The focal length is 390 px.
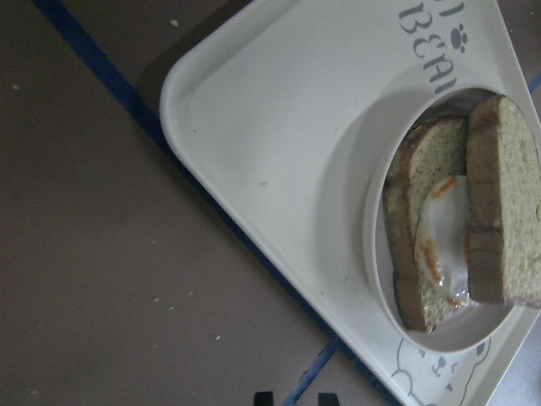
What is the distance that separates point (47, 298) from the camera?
0.587 ft

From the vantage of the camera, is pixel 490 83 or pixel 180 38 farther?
pixel 490 83

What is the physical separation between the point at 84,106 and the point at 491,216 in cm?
24.8

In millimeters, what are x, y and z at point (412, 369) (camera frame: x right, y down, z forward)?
(110, 128, 307)

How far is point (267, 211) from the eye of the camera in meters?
0.227

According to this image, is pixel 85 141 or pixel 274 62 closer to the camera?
pixel 85 141

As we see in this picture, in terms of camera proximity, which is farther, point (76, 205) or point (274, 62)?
point (274, 62)

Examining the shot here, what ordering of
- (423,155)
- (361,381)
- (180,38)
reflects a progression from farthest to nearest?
(361,381), (423,155), (180,38)

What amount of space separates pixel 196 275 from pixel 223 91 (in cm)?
9.9

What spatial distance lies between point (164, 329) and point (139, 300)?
0.022 metres

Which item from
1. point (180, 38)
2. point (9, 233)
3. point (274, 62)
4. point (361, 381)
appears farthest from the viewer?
point (361, 381)

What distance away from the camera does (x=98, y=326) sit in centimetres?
19.1

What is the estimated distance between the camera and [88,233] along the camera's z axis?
18.4 cm

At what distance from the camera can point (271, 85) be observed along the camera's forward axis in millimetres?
219

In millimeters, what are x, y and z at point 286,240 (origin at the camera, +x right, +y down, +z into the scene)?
(9, 21, 235)

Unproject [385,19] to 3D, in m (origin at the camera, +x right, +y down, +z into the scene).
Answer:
(0.075, -0.121, 0.256)

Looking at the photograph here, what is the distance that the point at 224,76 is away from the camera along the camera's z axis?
20.3cm

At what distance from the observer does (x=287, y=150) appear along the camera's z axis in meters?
0.229

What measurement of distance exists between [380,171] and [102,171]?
0.170 m

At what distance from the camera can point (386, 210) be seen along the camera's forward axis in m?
0.270

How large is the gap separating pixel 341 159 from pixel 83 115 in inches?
5.87

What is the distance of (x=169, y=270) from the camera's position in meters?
0.206

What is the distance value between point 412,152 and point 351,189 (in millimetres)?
46
